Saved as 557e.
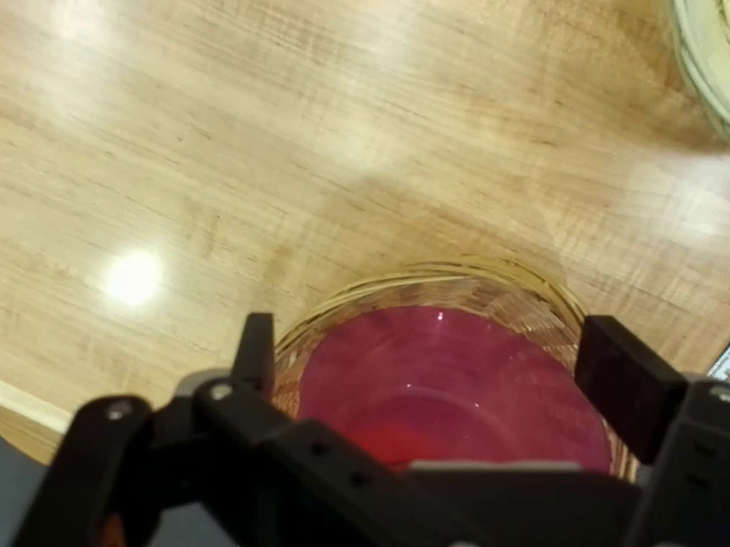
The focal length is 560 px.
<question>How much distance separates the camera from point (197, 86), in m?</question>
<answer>0.277</answer>
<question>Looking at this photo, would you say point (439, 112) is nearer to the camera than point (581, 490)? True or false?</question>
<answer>false</answer>
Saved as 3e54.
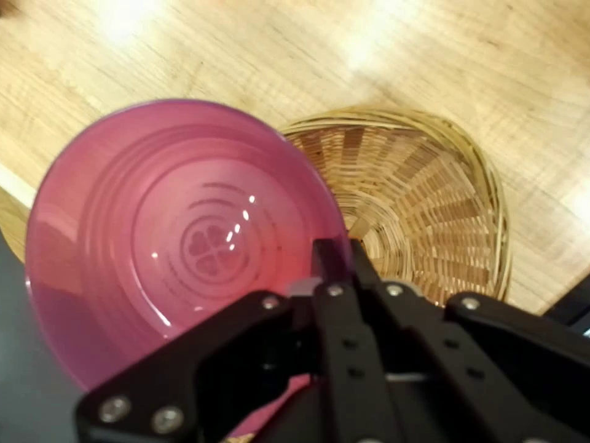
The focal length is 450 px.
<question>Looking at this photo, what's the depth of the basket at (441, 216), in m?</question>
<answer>0.248</answer>
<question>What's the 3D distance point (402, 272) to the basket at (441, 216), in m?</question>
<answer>0.051</answer>
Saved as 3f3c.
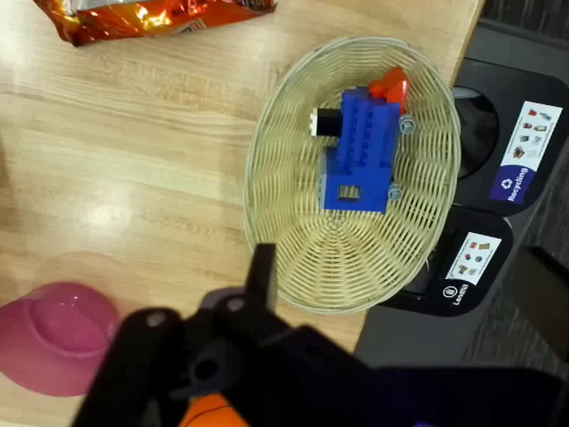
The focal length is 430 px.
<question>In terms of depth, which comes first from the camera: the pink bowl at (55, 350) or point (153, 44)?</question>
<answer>point (153, 44)</answer>
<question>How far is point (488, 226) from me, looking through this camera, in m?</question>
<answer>0.912</answer>
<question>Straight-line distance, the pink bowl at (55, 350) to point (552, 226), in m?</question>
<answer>1.591</answer>
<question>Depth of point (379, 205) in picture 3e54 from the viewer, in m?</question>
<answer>0.277</answer>
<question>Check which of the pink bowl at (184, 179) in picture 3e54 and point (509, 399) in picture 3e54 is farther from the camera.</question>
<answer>pink bowl at (184, 179) in picture 3e54</answer>
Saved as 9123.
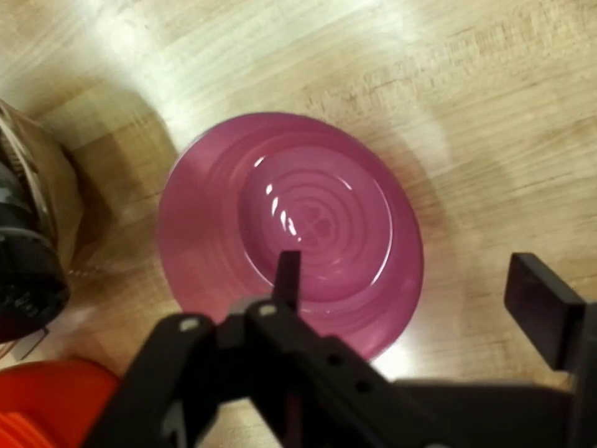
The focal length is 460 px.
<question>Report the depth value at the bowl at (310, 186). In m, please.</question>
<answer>0.214</answer>
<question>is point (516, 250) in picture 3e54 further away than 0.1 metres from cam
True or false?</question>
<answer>true</answer>
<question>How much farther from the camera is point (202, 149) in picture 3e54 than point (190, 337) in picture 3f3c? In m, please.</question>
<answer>0.065</answer>
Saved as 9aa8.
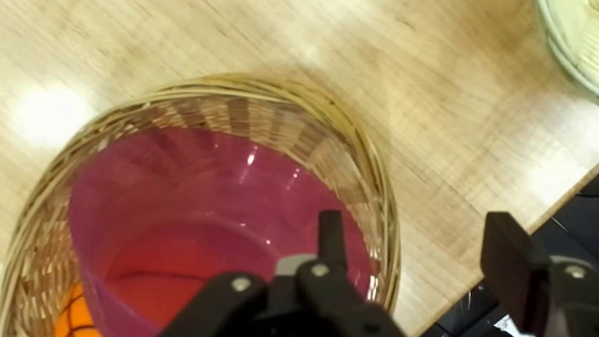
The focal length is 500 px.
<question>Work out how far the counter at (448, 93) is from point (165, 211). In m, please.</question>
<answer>0.151</answer>
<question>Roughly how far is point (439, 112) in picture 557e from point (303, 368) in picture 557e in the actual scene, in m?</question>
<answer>0.138</answer>
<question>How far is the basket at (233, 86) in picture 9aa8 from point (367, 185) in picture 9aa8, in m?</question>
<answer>0.067</answer>
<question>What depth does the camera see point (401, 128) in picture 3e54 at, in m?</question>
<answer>0.203</answer>
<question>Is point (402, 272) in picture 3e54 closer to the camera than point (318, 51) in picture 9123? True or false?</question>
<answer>false</answer>
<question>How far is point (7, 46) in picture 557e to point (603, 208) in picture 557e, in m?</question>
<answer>0.314</answer>
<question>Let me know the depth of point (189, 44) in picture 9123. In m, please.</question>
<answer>0.240</answer>
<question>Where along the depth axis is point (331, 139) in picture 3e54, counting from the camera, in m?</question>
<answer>0.232</answer>
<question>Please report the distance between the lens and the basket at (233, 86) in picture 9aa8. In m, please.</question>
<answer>0.204</answer>
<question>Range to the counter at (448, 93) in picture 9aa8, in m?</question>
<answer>0.256</answer>
